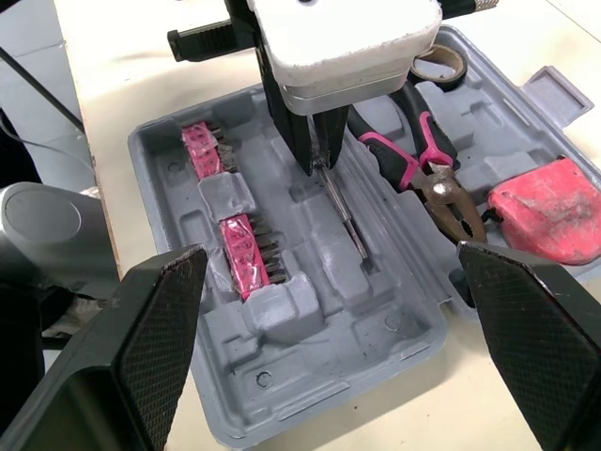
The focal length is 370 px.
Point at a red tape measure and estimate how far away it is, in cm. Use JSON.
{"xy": [549, 206], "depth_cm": 19.1}
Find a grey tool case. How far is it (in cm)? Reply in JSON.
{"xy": [319, 377], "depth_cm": 17.3}
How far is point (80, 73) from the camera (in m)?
0.346
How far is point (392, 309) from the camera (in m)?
0.188
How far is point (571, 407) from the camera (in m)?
0.061
